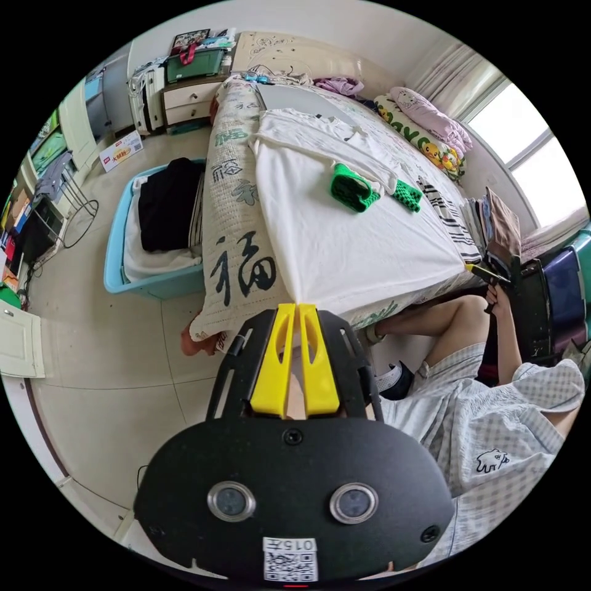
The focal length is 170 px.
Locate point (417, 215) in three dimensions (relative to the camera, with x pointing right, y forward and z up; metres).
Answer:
(0.455, 0.518, 0.323)

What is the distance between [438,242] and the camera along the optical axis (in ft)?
1.672

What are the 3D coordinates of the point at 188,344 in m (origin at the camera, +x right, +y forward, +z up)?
(-0.317, 0.430, -0.127)

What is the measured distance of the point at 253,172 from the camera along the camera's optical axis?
0.388 meters

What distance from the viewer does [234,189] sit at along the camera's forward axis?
35.8cm

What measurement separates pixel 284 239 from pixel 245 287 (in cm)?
11.9

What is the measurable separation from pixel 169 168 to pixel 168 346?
963 mm

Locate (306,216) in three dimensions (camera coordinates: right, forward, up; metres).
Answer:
(0.017, 0.361, 0.189)

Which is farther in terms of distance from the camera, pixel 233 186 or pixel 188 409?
pixel 188 409

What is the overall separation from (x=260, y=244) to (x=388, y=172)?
62.5 centimetres

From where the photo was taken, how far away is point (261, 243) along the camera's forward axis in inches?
12.75

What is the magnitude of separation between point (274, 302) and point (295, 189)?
0.963 ft

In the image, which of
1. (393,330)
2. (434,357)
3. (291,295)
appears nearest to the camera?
(291,295)

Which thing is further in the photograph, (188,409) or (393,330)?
(393,330)

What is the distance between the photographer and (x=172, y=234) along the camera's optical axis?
58.2cm

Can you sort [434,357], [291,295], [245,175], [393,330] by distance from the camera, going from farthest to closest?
[393,330] > [434,357] > [245,175] > [291,295]

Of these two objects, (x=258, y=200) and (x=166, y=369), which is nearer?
(x=258, y=200)

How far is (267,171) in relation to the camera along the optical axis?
1.298 feet

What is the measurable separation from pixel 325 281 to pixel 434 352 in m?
0.746

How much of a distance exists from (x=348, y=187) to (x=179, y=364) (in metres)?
1.082

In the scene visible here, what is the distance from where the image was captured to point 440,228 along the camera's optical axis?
563 mm

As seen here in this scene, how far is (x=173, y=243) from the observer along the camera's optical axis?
595mm

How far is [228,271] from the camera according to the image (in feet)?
1.028
